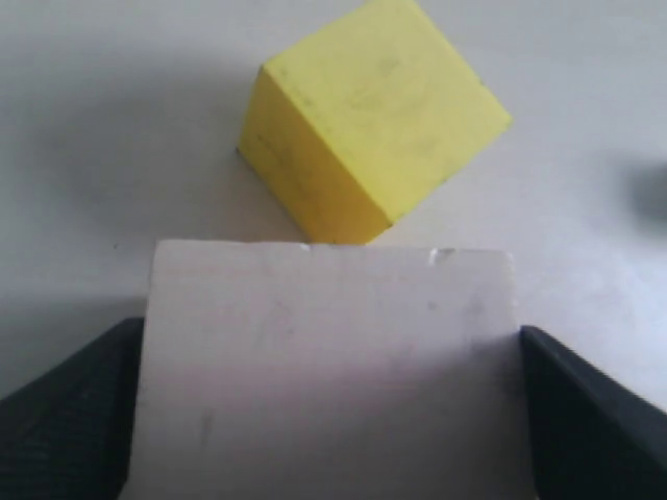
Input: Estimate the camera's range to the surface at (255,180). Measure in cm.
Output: The surface at (255,180) sits about 17.2 centimeters away.
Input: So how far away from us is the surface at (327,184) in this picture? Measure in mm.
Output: 137 millimeters from the camera.
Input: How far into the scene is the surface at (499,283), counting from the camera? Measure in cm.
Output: I'd estimate 11.1 centimeters.
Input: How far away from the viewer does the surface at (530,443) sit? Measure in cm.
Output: I'd estimate 10.2 centimeters.
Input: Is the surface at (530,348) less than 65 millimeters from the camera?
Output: No
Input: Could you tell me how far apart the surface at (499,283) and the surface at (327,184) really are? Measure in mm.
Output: 51 millimeters
